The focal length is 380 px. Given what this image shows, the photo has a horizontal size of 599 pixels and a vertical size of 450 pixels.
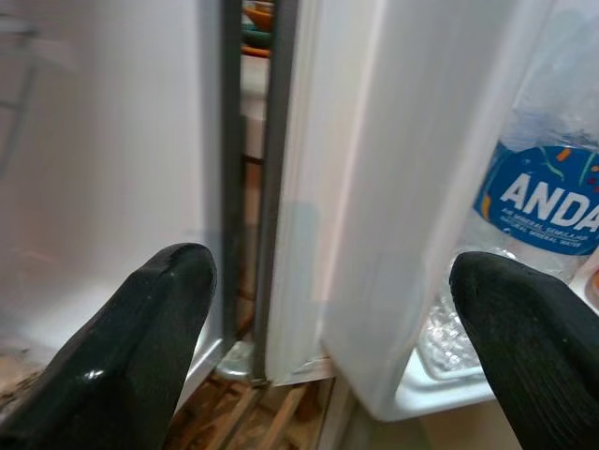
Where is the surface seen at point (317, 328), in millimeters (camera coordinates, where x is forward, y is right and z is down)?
(247, 11, 67)

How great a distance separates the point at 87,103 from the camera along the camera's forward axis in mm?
226

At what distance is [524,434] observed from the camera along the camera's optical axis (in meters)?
0.07

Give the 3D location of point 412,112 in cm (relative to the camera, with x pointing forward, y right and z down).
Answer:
(15.5, 4.6, -4.7)

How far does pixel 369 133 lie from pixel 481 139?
53 mm

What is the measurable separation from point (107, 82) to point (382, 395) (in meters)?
0.24

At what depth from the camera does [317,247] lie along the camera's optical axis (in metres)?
0.21

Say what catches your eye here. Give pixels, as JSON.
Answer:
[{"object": "water bottle", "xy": [542, 205]}]

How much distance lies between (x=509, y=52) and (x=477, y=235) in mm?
106

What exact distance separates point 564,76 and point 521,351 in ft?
0.45

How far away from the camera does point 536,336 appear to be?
67mm

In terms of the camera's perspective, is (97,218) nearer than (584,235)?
No

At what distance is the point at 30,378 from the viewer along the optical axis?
20.5 cm

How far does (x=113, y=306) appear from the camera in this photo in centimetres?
6.6

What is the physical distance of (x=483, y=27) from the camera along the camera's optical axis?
0.397ft

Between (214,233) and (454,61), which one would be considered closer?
(454,61)

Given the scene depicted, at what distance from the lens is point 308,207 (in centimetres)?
20.2

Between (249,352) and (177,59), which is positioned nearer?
(177,59)
